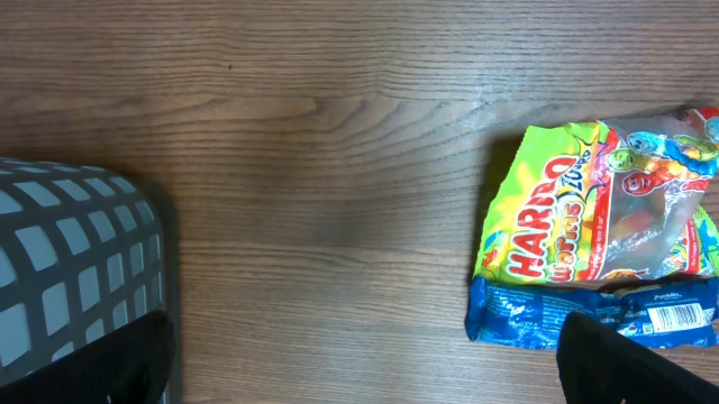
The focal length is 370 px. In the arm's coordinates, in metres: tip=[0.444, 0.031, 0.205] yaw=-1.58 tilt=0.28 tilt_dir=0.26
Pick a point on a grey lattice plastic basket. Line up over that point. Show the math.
Grey lattice plastic basket: at (83, 265)
Where the gripper would land: (378, 197)
Error right in the picture: about -0.156 m
Error up in the picture: about -0.020 m
Picture right, in the arm's axes = (cos(yaw), sin(yaw)) = (cos(-1.58), sin(-1.58)) = (-0.009, -1.000)
Picture up, in the arm's axes = (-sin(yaw), cos(yaw)) = (1.000, -0.009)
Move = error right * picture right + error up * picture up = -0.156 * (-0.009, -1.000) + (-0.020) * (1.000, -0.009) = (-0.019, 0.156) m
Target = tip + move = (0.444, 0.031) + (-0.019, 0.156) = (0.425, 0.187) m
Length of the move = sqrt((-0.019)^2 + 0.156^2) = 0.157 m
Already lined up (within 0.02 m)? 0.157 >= 0.02, so no
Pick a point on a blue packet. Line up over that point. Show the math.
Blue packet: at (670, 310)
Where the gripper would land: (378, 197)
Error right in the picture: about 0.215 m
Error up in the picture: about -0.071 m
Picture right, in the arm's axes = (cos(yaw), sin(yaw)) = (cos(-1.58), sin(-1.58)) = (-0.009, -1.000)
Picture up, in the arm's axes = (-sin(yaw), cos(yaw)) = (1.000, -0.009)
Move = error right * picture right + error up * picture up = 0.215 * (-0.009, -1.000) + (-0.071) * (1.000, -0.009) = (-0.073, -0.214) m
Target = tip + move = (0.444, 0.031) + (-0.073, -0.214) = (0.371, -0.183) m
Length of the move = sqrt((-0.073)^2 + (-0.214)^2) = 0.226 m
Already lined up (within 0.02 m)? 0.226 >= 0.02, so no
